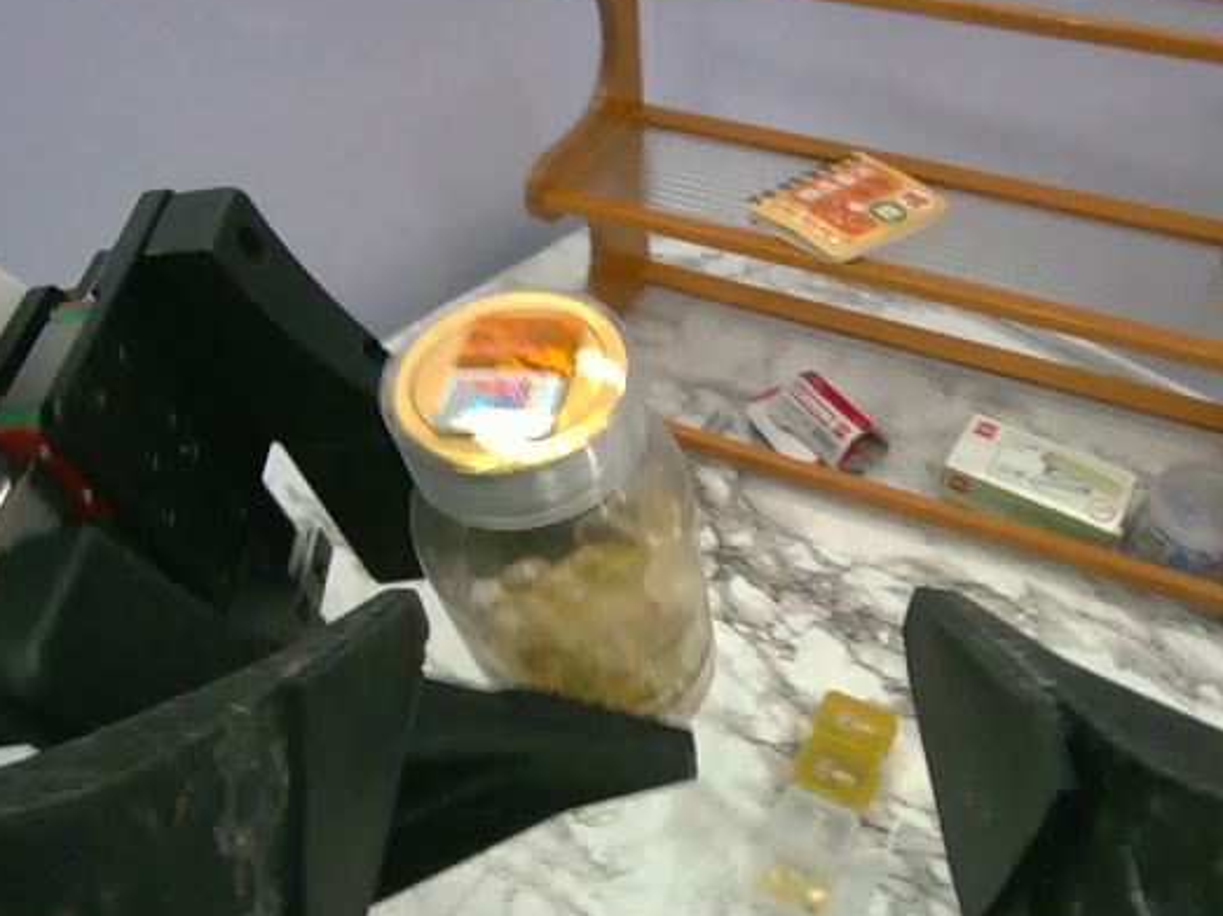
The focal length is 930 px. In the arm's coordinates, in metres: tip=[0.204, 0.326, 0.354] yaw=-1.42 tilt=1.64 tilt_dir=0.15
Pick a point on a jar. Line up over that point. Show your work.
Jar: pixel (551, 511)
Where the gripper would land: (670, 738)
Offset right in the picture ≈ -0.016 m
Offset up in the picture ≈ 0.003 m
Picture right, in the arm's axes = (cos(yaw), sin(yaw)) = (cos(-1.42), sin(-1.42)) = (0.150, -0.989)
Picture up, in the arm's axes = (-sin(yaw), cos(yaw)) = (0.989, 0.150)
Move = offset right · picture right + offset up · picture up = -0.016 · (0.150, -0.989) + 0.003 · (0.989, 0.150) = (0.001, 0.016) m
Target = tip + move = (0.204, 0.326) + (0.001, 0.016) = (0.205, 0.342) m
Length of the move = √(0.001² + 0.016²) = 0.016 m
Lined up to begin with (within 0.02 m)? 0.016 < 0.02, so yes
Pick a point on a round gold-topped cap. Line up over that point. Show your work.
Round gold-topped cap: pixel (516, 378)
Where the gripper would land: (670, 738)
Offset right in the picture ≈ -0.020 m
Offset up in the picture ≈ 0.018 m
Picture right, in the arm's axes = (cos(yaw), sin(yaw)) = (cos(-1.42), sin(-1.42)) = (0.150, -0.989)
Picture up, in the arm's axes = (-sin(yaw), cos(yaw)) = (0.989, 0.150)
Move = offset right · picture right + offset up · picture up = -0.020 · (0.150, -0.989) + 0.018 · (0.989, 0.150) = (0.015, 0.022) m
Target = tip + move = (0.204, 0.326) + (0.015, 0.022) = (0.219, 0.348) m
Length of the move = √(0.015² + 0.022²) = 0.027 m
Lined up to begin with (within 0.02 m)? 0.027 ≥ 0.02, so no
